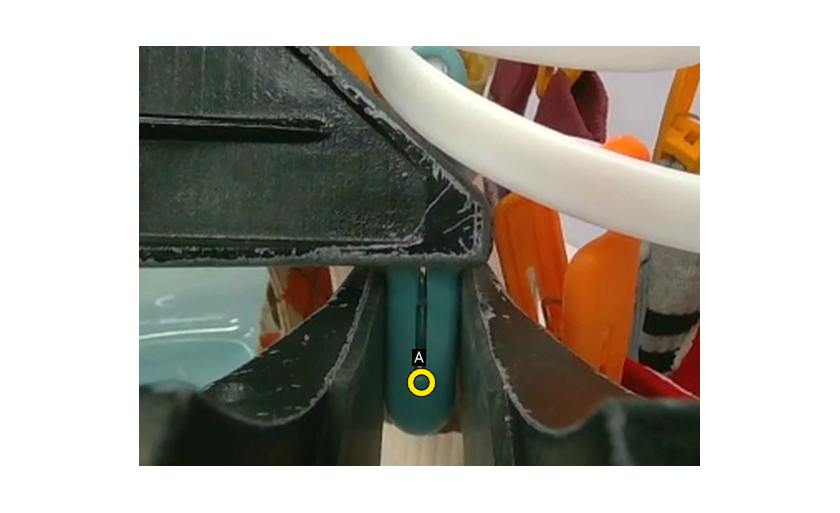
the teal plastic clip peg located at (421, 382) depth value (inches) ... 4.7
